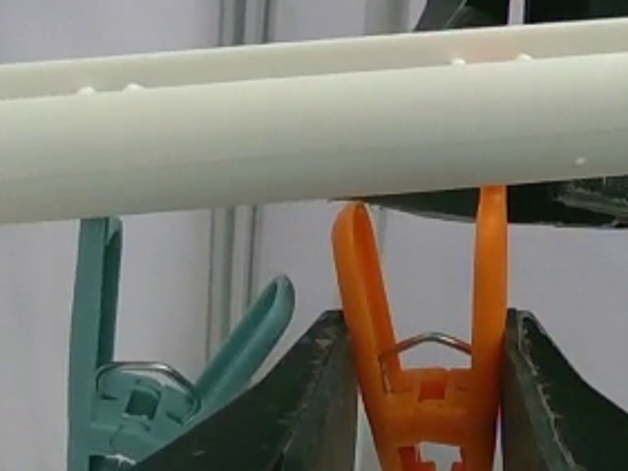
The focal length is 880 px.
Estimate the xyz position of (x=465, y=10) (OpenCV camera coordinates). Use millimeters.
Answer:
(43, -63, 241)

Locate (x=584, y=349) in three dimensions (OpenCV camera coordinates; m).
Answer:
(0.202, 0.085, 0.636)

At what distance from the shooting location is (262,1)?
0.635 m

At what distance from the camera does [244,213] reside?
2.296 ft

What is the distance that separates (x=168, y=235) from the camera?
2.146 ft

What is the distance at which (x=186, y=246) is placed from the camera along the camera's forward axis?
0.683 m

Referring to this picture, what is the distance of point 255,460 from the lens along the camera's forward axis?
0.085 metres

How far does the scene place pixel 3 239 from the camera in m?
0.494

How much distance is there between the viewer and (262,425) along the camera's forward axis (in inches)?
3.77

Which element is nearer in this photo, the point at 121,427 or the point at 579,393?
the point at 579,393

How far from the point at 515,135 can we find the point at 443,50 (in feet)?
0.050

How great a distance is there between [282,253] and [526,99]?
61.3 cm

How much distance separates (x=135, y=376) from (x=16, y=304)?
1.317 ft

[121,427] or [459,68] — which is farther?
[121,427]

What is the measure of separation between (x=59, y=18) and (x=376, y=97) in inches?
16.77

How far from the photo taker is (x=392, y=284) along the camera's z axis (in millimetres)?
686

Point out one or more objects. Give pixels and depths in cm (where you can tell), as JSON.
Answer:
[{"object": "orange clip", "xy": [423, 420], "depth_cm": 12.4}, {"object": "hanger", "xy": [365, 110]}]
